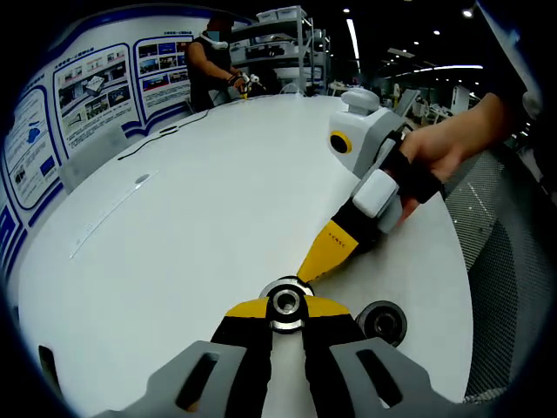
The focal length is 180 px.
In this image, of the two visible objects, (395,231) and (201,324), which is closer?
(201,324)

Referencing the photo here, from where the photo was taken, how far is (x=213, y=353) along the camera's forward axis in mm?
52

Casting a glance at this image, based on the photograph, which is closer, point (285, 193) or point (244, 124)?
point (285, 193)

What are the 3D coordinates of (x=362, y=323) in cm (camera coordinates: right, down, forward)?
(5.6, 7.7, 10.4)

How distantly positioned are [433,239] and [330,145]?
0.175 metres

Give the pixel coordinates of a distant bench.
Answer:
[270,102]

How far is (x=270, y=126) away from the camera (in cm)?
52.0

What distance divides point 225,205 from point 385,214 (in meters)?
0.194

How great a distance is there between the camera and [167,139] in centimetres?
56.8

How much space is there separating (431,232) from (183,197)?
1.194 feet

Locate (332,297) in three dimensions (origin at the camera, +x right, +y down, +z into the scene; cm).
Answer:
(4.2, 7.1, 14.0)

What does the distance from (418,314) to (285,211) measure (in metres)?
0.188

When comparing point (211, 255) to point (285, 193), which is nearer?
point (211, 255)

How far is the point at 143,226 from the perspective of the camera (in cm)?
21.4

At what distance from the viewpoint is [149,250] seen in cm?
18.3

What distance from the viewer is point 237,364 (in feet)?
0.155

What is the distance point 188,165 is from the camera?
35.4 cm

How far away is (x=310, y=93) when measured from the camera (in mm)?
1238
